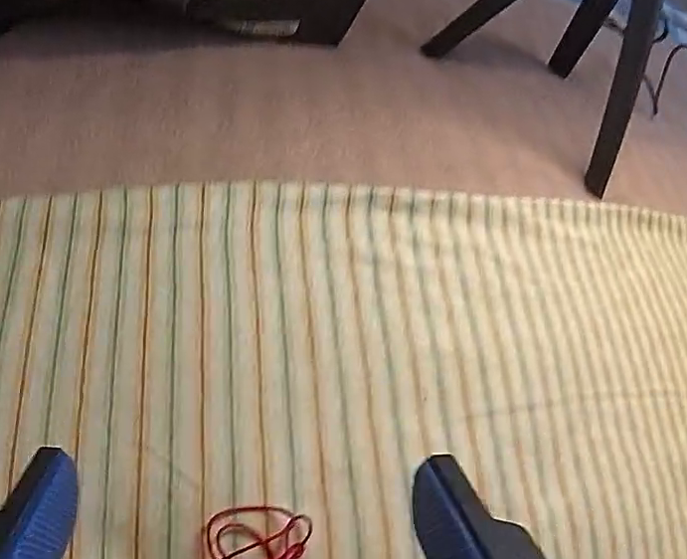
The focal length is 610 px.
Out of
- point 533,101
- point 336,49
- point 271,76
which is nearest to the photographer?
point 271,76

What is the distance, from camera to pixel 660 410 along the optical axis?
9.67 inches

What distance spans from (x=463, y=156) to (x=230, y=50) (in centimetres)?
12.6

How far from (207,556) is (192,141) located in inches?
6.36

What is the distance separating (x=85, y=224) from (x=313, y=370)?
0.303ft

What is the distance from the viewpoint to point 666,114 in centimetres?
43.0

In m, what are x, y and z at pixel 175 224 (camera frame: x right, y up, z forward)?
(-0.059, 0.020, 0.211)

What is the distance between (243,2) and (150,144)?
0.088 metres

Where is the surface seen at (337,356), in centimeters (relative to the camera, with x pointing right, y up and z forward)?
(-0.2, -2.6, 20.6)

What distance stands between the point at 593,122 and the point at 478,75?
3.42 inches

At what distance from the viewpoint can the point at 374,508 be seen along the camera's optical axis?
0.180 meters

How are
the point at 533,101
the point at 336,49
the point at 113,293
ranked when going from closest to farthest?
the point at 113,293
the point at 336,49
the point at 533,101

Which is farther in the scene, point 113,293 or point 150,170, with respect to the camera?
point 150,170

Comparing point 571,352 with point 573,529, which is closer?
point 573,529

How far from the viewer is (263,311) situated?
205mm

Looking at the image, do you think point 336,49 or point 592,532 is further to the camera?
point 336,49

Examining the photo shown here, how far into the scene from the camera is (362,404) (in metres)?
0.199

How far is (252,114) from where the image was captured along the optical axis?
0.264 meters

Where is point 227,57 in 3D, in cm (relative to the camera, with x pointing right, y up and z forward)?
(-5.4, 10.9, 28.3)

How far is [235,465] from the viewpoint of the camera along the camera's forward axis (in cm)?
17.2

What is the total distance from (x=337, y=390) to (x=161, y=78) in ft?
0.534

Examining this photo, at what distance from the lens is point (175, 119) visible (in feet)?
0.810

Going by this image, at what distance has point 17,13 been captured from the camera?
23.2cm
